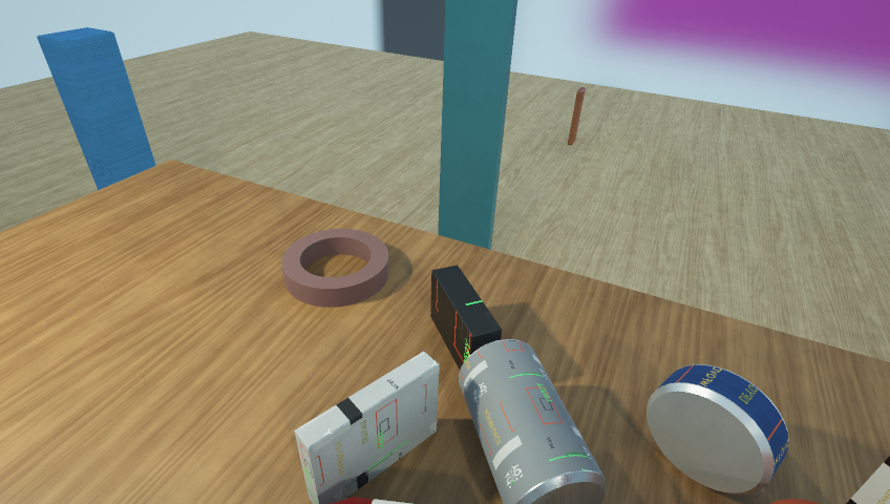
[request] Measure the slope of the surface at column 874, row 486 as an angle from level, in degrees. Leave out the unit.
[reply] 90
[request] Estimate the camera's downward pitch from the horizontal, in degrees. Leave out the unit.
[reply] 34
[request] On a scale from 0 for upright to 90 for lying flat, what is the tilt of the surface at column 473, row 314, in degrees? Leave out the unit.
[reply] 90
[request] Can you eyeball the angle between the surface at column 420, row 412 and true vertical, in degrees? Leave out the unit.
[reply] 0
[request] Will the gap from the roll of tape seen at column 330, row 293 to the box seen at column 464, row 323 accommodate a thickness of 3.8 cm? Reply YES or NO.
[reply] YES
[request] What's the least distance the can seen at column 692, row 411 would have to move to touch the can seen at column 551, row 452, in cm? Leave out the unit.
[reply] 6.1
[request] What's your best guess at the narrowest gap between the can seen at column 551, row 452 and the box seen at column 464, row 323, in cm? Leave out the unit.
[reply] 1.1
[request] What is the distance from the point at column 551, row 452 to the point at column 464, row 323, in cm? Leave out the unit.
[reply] 13.1
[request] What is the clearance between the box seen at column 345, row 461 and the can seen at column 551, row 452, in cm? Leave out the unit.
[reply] 2.3
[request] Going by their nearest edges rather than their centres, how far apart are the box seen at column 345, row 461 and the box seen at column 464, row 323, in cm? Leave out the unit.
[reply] 5.1
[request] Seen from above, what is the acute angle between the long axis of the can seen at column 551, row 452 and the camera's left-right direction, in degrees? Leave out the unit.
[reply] 75
